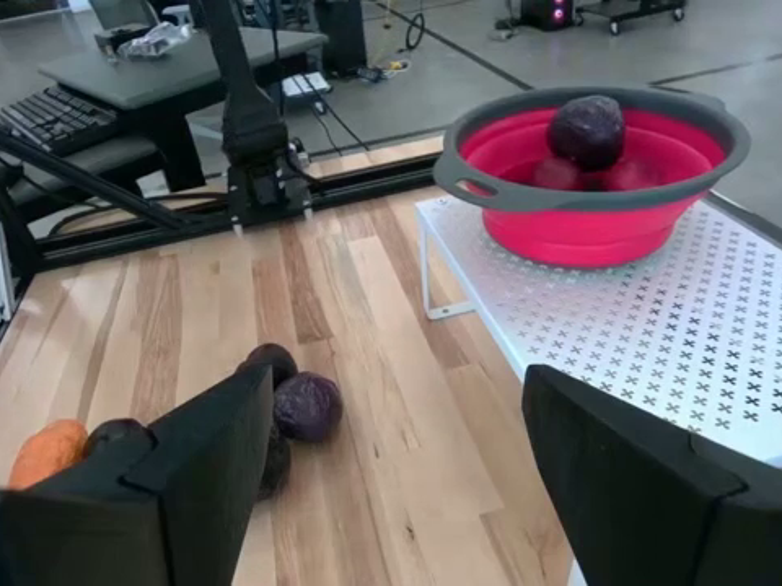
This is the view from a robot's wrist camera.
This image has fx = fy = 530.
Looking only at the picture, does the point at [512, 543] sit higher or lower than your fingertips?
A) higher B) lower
B
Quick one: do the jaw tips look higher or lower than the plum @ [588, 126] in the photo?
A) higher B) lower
B
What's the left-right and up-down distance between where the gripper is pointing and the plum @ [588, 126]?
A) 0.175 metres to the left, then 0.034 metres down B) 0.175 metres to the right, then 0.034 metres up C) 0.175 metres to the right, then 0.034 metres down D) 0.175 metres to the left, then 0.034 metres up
B
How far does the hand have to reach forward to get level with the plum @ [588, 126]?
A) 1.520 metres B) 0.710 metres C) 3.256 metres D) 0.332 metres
D
